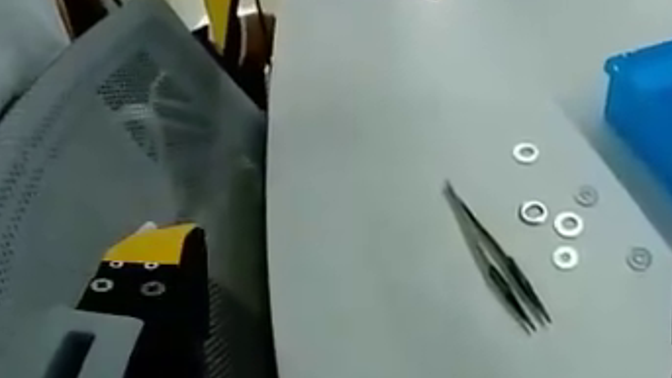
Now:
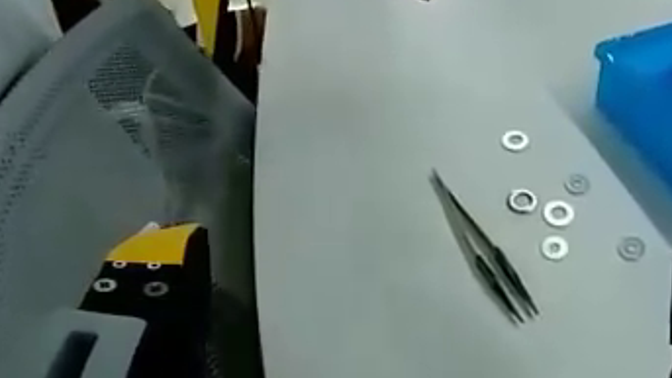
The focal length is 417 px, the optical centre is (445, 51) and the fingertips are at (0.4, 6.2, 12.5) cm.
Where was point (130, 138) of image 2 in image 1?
[135, 140]
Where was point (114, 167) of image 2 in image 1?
[120, 171]
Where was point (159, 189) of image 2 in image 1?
[165, 192]
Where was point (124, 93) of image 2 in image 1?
[130, 95]
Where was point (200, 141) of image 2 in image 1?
[206, 145]
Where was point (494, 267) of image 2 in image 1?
[507, 277]
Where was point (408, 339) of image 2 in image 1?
[421, 347]
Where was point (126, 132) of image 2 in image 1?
[131, 134]
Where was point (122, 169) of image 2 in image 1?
[128, 173]
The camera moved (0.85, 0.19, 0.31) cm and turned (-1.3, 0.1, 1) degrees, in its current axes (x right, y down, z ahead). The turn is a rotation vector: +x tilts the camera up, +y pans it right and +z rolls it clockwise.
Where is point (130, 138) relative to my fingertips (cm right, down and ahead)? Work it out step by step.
In image 1: (135, 140)
Lens distortion: too large to triangulate
Depth by eye ≈ 22.7 cm
Right of the camera ≈ -22.2 cm
Down from the camera ≈ 6.1 cm
From the fingertips = (right, down, depth) - fingertips = (-22.2, 6.1, 22.7) - (0.4, 6.2, 12.5) = (-22.6, -0.1, 10.2) cm
Between the fingers? no
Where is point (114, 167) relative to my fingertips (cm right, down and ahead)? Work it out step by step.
In image 1: (120, 171)
Lens distortion: too large to triangulate
Depth by eye ≈ 19.9 cm
Right of the camera ≈ -21.5 cm
Down from the camera ≈ 7.5 cm
From the fingertips = (right, down, depth) - fingertips = (-21.5, 7.5, 19.9) - (0.4, 6.2, 12.5) = (-21.9, 1.3, 7.4) cm
Between the fingers? no
